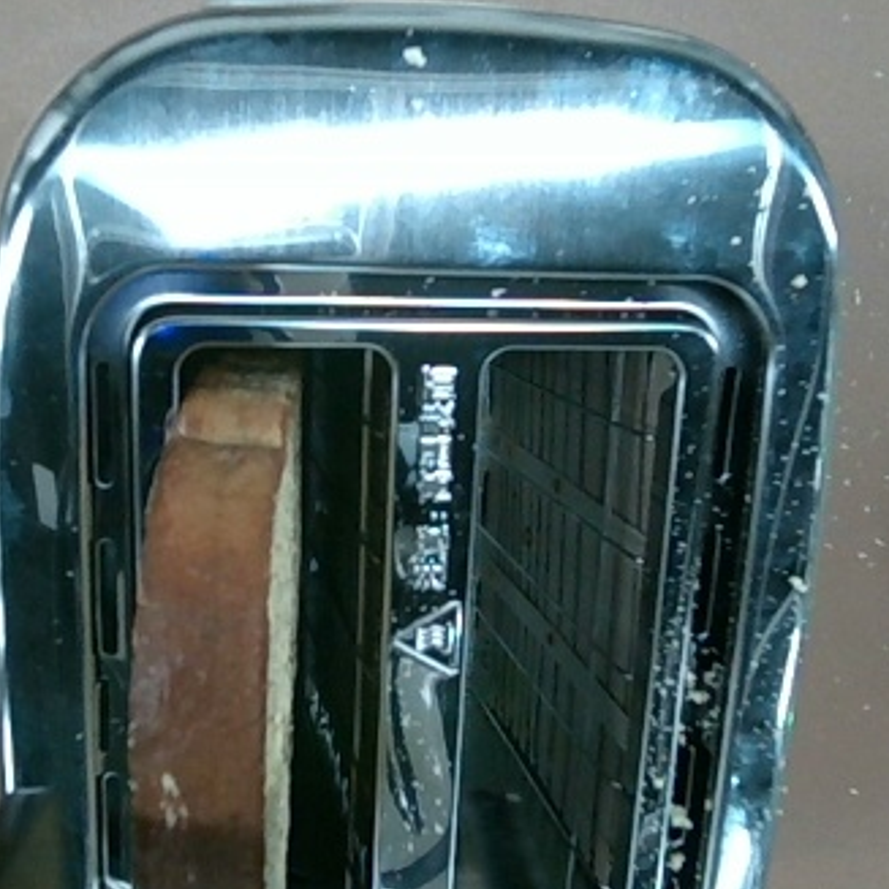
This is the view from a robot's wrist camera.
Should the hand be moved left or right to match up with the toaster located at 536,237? Right, judging by the image.
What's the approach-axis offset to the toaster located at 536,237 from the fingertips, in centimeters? Still 1.8 centimeters.
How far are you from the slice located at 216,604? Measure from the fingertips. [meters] roughly 0.047 meters
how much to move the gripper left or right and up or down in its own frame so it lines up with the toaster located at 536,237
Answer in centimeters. The gripper should go 4.5 centimeters to the right and 9.4 centimeters up.
